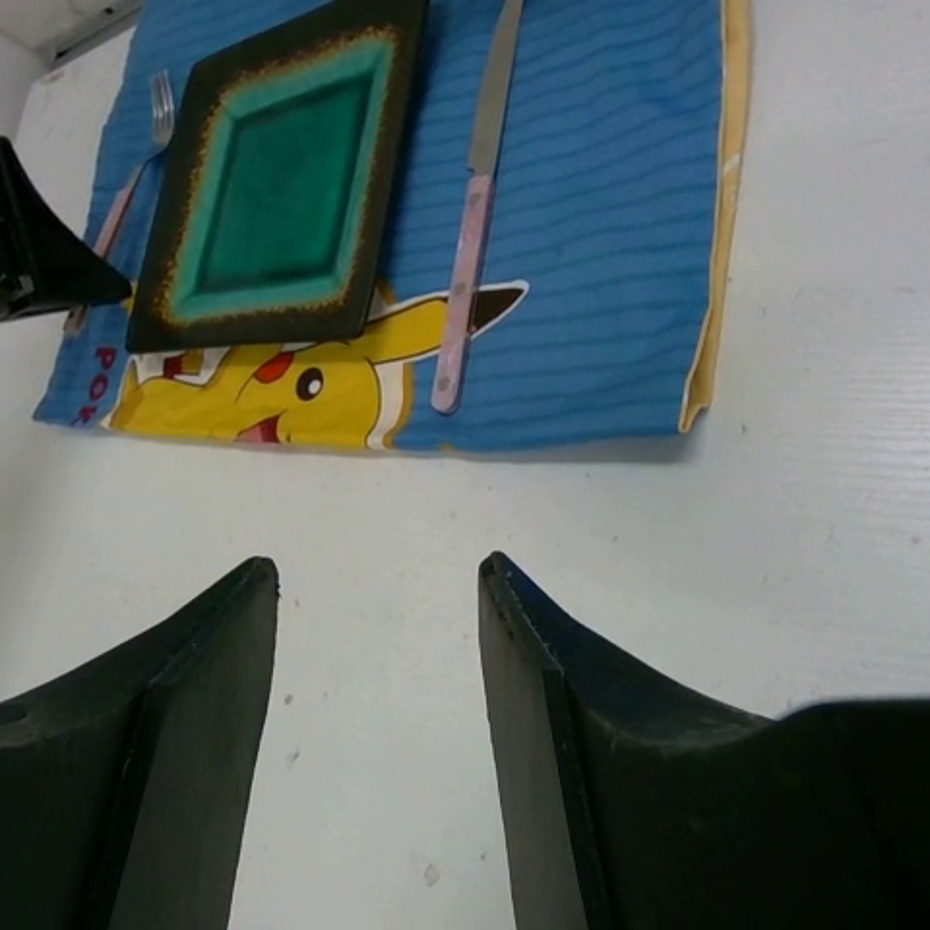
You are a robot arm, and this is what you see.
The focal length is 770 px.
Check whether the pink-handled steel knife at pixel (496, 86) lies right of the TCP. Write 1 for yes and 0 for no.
1
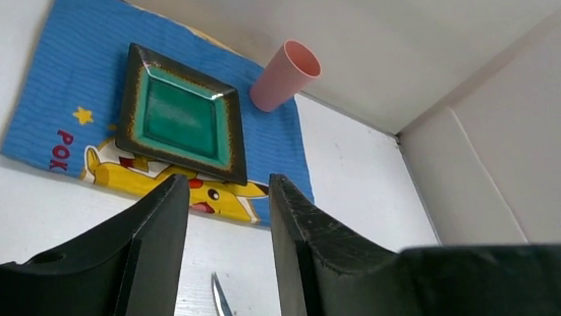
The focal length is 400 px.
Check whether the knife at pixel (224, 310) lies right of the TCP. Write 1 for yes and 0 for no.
0
